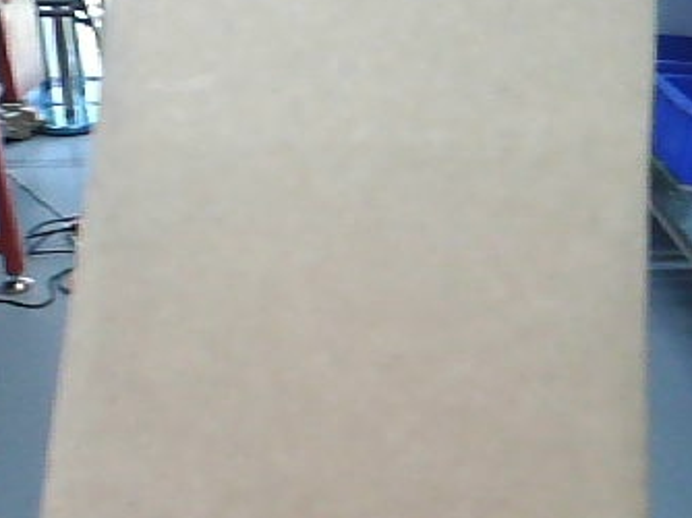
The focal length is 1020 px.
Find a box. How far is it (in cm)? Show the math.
Location: (347, 369)
Edge pixels: (60, 364), (644, 369)
Size in the image = √((644 − 60)² + (369 − 364)²) = 584 px
True size ≈ 4.6 cm
Distance = focal length × true size / size in the image = 1020 × 4.6 / 584 = 8.0 cm
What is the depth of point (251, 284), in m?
0.080
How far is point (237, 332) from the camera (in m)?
0.080
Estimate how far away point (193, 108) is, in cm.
8.2
